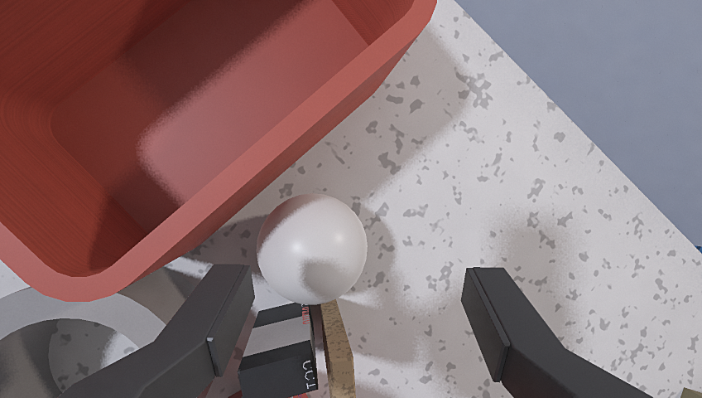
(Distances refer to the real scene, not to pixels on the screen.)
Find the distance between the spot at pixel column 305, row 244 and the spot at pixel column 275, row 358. about 0.048 m
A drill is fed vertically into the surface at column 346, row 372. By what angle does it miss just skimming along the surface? about 90°
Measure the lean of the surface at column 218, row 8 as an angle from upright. about 90°
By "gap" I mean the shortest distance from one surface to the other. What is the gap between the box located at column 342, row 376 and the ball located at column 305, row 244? about 0.008 m
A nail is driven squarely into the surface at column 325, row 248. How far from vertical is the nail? about 12°
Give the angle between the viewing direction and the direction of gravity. about 8°
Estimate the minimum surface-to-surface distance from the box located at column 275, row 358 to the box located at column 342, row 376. about 0.005 m
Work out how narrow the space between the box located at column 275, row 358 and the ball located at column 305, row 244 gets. about 0.008 m
